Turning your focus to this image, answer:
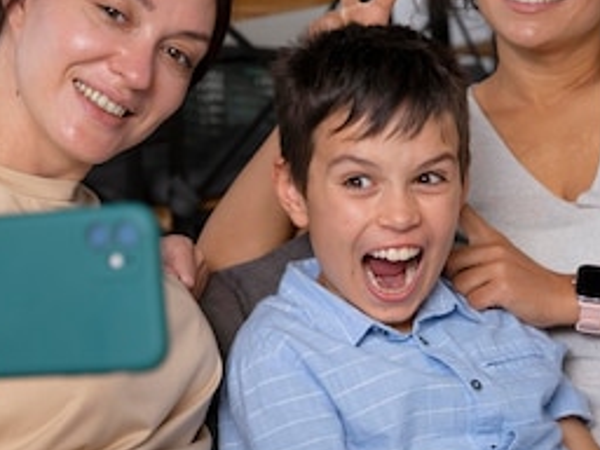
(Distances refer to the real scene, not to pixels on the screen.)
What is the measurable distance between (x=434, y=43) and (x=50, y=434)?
592mm

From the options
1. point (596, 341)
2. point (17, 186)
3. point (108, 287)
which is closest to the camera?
point (108, 287)

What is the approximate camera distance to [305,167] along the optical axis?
188 cm

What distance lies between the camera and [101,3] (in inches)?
67.0

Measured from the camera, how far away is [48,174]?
172 cm

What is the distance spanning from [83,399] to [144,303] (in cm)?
58

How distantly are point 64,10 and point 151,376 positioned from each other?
34 cm

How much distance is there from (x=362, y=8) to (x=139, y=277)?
3.35 ft

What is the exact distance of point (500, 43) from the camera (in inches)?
87.3

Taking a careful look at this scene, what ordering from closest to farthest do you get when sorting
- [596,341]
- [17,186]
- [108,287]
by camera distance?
[108,287] < [17,186] < [596,341]

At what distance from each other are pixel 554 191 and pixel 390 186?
383 millimetres

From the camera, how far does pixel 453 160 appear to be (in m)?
1.84

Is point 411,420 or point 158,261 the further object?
point 411,420

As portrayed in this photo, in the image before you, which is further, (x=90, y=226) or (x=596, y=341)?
(x=596, y=341)

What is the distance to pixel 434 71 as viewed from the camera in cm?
185

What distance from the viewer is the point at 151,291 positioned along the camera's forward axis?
1.01 m

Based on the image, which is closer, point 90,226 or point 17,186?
point 90,226

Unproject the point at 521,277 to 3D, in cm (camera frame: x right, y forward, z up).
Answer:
(23, 196, -5)

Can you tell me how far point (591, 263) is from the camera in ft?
6.88

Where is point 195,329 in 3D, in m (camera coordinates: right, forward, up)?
(-0.10, 1.78, -0.10)

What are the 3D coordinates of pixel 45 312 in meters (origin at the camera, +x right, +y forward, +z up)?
(-0.14, 1.02, -0.05)

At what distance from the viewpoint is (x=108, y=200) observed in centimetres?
316
